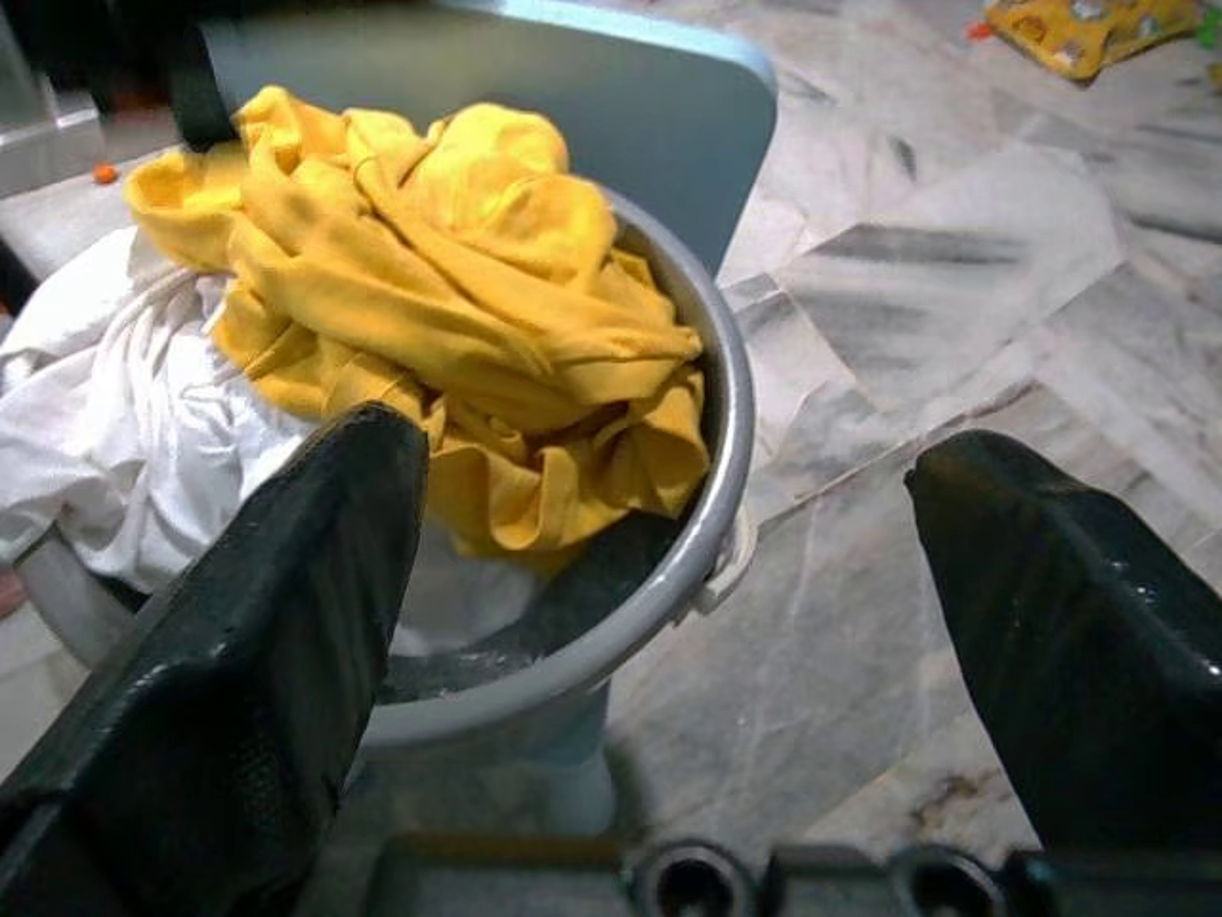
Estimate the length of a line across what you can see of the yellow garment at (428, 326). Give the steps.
Physical span ≈ 16.9 cm
Opposite edges: (301, 413), (605, 206)
Span in pixels = √((605 − 301)² + (413 − 206)²) = 368 px
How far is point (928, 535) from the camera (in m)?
0.101
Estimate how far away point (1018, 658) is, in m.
0.079
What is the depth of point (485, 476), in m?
0.308
